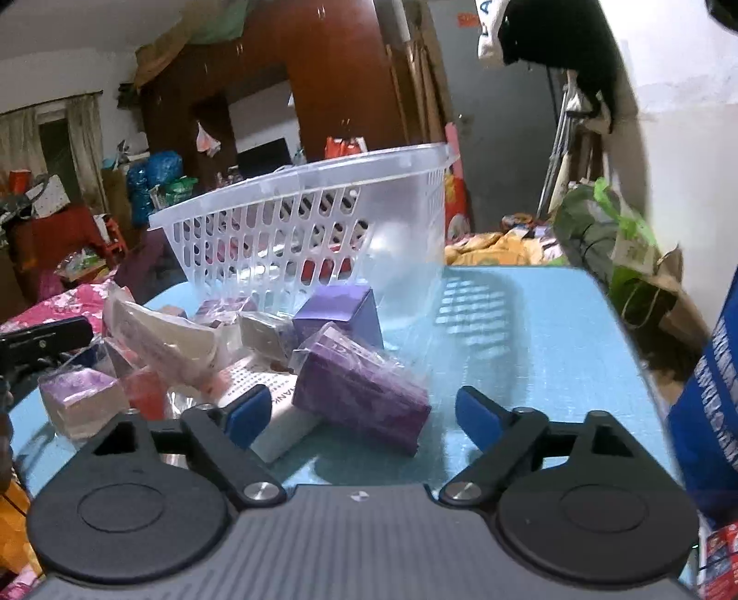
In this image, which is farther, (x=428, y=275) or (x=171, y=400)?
(x=428, y=275)

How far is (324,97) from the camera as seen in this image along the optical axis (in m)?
2.13

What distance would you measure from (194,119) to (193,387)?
3418 mm

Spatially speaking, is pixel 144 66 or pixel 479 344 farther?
pixel 144 66

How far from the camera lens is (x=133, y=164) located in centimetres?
273.6

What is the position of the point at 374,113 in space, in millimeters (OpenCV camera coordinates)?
(63, -1334, 2078)

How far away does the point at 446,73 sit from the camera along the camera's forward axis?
6.617ft

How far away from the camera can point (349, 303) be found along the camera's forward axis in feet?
0.66

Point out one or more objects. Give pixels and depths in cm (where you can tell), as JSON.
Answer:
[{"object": "clear basket", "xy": [323, 222]}, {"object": "purple box", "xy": [358, 393], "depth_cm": 15.0}]

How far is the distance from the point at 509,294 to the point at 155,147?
3.91m

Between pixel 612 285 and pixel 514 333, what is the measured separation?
54.5 cm

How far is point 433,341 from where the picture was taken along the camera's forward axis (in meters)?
0.25

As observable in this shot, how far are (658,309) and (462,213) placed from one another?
203.2 centimetres

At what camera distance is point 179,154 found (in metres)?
2.80

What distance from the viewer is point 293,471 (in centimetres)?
16.2

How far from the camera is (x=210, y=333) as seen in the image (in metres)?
0.19

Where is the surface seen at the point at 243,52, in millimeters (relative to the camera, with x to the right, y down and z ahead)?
(-998, -2100, 2110)
